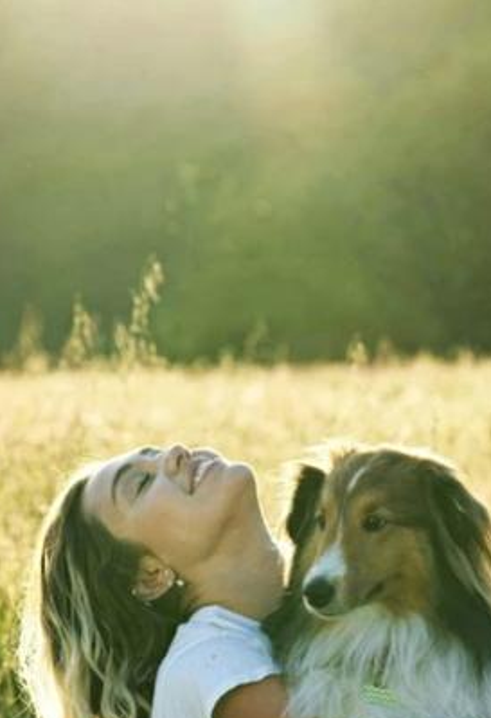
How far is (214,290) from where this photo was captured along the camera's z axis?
45.3m

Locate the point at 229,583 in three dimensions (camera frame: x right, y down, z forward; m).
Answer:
(-0.04, 0.52, 3.87)

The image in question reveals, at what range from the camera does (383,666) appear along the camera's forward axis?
3.36 m

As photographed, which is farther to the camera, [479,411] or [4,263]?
[4,263]

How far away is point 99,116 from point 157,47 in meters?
3.85

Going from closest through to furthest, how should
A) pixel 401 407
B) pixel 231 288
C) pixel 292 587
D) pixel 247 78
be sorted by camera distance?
pixel 292 587
pixel 401 407
pixel 231 288
pixel 247 78

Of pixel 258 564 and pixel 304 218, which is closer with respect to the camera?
pixel 258 564

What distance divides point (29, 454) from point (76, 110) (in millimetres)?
53813

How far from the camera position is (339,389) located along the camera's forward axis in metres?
14.6

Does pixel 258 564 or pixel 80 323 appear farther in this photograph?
pixel 80 323

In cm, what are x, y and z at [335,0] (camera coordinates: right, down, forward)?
(339, -1346, 6402)

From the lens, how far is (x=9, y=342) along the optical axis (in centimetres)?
4585

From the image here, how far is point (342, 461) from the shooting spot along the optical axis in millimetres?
3623

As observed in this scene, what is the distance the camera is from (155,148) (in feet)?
192

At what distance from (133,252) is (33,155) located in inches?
318

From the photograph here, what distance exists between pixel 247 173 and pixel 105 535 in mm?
50960

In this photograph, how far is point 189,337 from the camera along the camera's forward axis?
42252 millimetres

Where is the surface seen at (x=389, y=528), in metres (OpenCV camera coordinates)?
(0.29, 0.34, 3.41)

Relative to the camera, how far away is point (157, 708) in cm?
345

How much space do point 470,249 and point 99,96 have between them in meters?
18.8

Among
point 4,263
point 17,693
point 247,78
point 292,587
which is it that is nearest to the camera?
point 292,587

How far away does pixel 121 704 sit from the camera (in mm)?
3799

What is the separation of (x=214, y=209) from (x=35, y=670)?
4698cm
